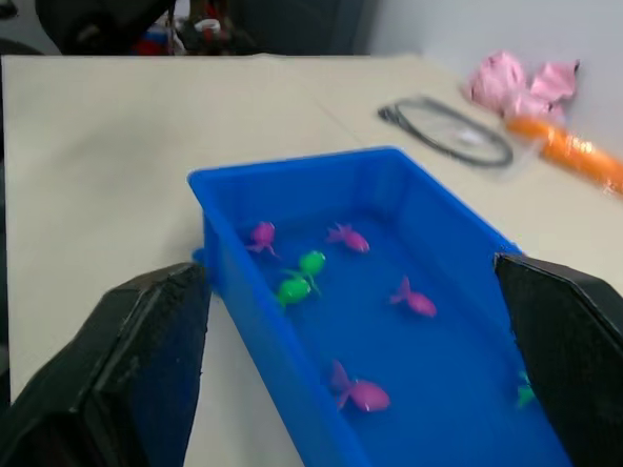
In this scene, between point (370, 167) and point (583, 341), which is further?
point (370, 167)

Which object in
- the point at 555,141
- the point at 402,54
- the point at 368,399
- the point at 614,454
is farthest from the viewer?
the point at 402,54

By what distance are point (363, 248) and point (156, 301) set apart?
28.3 centimetres

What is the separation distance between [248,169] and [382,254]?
13.0cm

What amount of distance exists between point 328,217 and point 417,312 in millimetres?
115

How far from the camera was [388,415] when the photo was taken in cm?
23.6

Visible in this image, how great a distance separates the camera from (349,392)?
0.243 metres

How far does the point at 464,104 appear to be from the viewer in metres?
0.707

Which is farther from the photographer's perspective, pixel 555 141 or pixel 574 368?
pixel 555 141

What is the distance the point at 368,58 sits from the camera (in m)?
0.816

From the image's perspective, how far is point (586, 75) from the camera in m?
0.622

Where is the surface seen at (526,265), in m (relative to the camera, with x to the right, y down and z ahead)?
(0.045, 0.007, 0.085)

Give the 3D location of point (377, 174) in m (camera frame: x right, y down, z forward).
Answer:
(0.057, -0.052, 0.359)

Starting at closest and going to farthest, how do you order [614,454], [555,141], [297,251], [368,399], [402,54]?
[614,454], [368,399], [297,251], [555,141], [402,54]

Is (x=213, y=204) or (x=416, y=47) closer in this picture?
(x=213, y=204)

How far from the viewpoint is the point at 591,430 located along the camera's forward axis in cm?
6.5

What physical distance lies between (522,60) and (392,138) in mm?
330

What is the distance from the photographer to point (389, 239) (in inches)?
14.19

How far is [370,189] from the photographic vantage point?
0.369 m

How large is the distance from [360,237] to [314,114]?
0.927ft

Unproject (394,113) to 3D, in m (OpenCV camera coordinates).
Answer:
(0.127, -0.184, 0.626)

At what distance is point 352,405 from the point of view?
240mm

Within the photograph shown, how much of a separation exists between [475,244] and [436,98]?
488 mm
